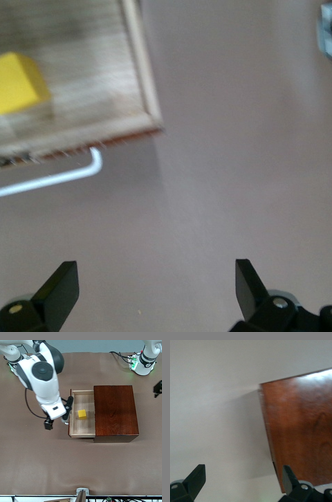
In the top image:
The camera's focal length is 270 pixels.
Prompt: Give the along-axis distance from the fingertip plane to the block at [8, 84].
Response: Approx. 5.0 in.

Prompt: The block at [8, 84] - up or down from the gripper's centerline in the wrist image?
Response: That's a move up.

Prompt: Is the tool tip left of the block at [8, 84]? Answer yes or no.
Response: No.

